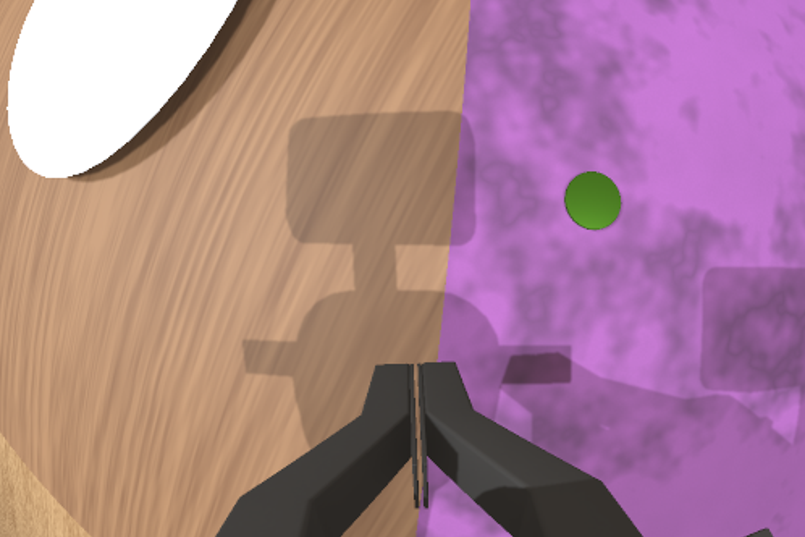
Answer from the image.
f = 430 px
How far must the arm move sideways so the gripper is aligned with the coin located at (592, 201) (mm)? Best guess: 60mm to the right.
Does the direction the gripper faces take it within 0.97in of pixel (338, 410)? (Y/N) N
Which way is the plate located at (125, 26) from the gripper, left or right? Should be left.
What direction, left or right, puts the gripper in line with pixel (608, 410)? Looks like right.
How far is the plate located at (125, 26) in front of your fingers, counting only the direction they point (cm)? About 12.5cm, forward only.
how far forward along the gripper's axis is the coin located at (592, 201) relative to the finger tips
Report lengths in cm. Close to 5.1cm.
